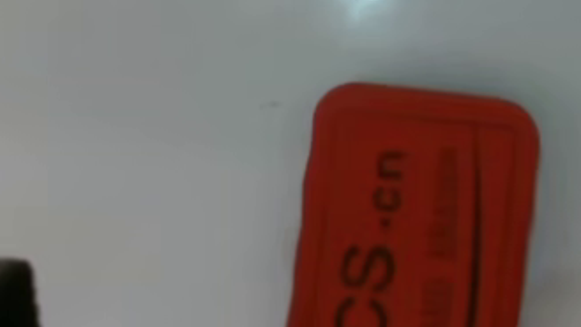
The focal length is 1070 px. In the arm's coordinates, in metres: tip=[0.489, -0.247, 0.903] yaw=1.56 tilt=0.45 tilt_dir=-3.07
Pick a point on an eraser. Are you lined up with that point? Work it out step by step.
Eraser: at (415, 285)
Spot straight below the gripper: (403, 185)
Offset right in the picture ≈ 0.003 m
Offset up in the picture ≈ -0.024 m
Picture right, in the arm's axes = (cos(yaw), sin(yaw)) = (cos(1.56), sin(1.56)) = (0.011, 1.000)
Picture up, in the arm's axes = (-sin(yaw), cos(yaw)) = (-1.000, 0.011)
Move = offset right * picture right + offset up * picture up = 0.003 * (0.011, 1.000) + (-0.024) * (-1.000, 0.011) = (0.024, 0.003) m
New position = tip + move = (0.489, -0.247) + (0.024, 0.003) = (0.513, -0.244) m
Distance to move = sqrt(0.024^2 + 0.003^2) = 0.024 m
Lined up (within 0.02 m)? 0.024 >= 0.02, so no
